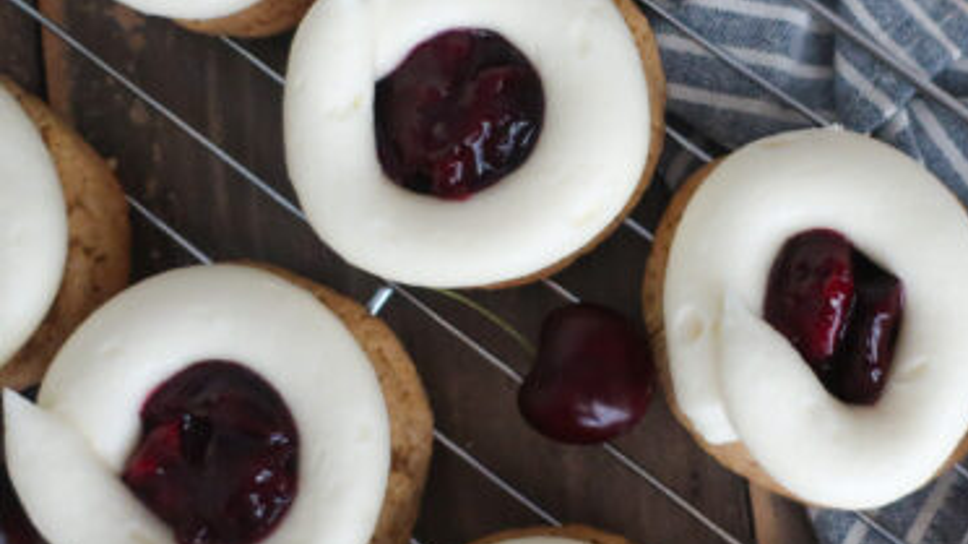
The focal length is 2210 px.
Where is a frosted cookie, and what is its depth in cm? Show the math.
Position in the image: (823, 318)
Opposite edges: (732, 154), (919, 485)
Size in pixels = √((919 − 732)² + (485 − 154)²) = 380 px
Actual size ≈ 6.1 cm
Depth = focal length × actual size ÷ size in pixels = 2210 × 6.1 ÷ 380 = 35.5 cm
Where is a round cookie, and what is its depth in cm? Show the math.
Position in the image: (735, 446)
Opposite edges: (644, 298), (964, 454)
Size in pixels = √((964 − 644)² + (454 − 298)²) = 356 px
Actual size ≈ 6.0 cm
Depth = focal length × actual size ÷ size in pixels = 2210 × 6.0 ÷ 356 = 37.2 cm
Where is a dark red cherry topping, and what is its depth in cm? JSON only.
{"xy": [217, 456], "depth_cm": 35.7}
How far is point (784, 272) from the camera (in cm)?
35.6
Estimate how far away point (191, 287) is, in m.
0.366
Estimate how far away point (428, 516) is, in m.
0.394
